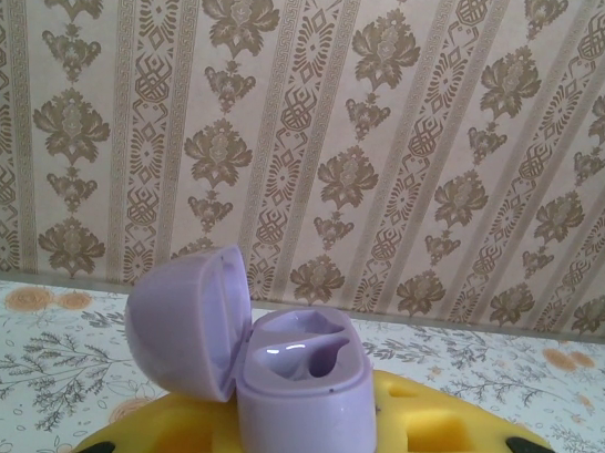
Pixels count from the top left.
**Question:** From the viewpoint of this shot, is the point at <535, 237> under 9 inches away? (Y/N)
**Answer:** N

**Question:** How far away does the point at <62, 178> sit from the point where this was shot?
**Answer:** It's about 17.3 inches away.

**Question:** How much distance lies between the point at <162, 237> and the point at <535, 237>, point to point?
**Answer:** They're about 18.1 inches apart.

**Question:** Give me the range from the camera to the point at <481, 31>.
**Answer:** It's roughly 16.7 inches from the lens.

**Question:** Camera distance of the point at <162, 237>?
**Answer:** Depth: 19.1 inches.

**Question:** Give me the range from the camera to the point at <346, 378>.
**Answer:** It's roughly 2.2 inches from the lens.

